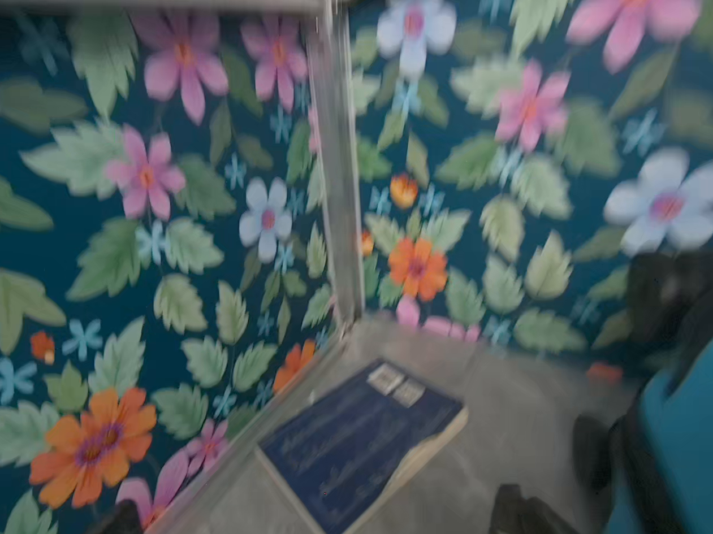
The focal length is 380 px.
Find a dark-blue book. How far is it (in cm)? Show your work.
Location: (358, 443)
Endpoints: (289, 499), (436, 388)
Apparent size = sqrt((436 - 289)^2 + (499 - 388)^2) = 184 px
Actual size: about 20.1 cm
Distance from the camera = focal length * actual size / apparent size = 380 * 20.1 / 184 = 41.5 cm
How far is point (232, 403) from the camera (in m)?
0.442
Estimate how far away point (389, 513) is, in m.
0.334
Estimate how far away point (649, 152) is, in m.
0.355
